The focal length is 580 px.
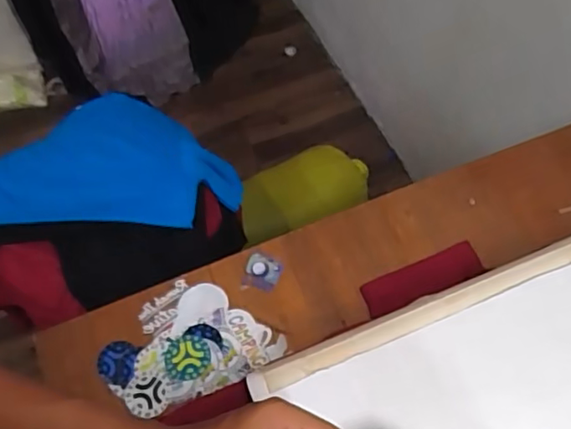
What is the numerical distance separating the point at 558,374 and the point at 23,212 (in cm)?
90.5

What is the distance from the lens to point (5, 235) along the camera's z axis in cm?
97.2

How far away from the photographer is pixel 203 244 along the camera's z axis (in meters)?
1.020

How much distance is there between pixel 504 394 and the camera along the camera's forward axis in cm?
53.1

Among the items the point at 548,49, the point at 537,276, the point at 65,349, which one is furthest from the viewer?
the point at 548,49

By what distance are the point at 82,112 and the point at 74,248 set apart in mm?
284

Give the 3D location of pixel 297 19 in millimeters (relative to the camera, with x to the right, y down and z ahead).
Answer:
(39, -669, 2093)

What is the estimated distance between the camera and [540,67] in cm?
160.2

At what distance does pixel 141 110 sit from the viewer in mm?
1149

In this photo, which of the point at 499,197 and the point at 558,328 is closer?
the point at 558,328

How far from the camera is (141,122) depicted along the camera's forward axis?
1.121m

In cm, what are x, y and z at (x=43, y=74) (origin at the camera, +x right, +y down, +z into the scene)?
(-81.2, -46.4, 196.6)

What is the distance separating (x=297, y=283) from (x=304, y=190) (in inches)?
34.97

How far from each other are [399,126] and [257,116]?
45.6 cm

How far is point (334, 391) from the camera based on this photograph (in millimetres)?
534

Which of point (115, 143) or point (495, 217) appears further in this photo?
point (115, 143)

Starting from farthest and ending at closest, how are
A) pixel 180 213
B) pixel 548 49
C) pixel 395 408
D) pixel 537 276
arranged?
pixel 548 49
pixel 180 213
pixel 537 276
pixel 395 408

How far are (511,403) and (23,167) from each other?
2.998 ft

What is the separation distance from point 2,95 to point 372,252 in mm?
1584

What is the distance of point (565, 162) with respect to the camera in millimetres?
843

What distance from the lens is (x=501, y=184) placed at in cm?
83.6

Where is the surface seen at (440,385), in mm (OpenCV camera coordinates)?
(145, 160, 537)
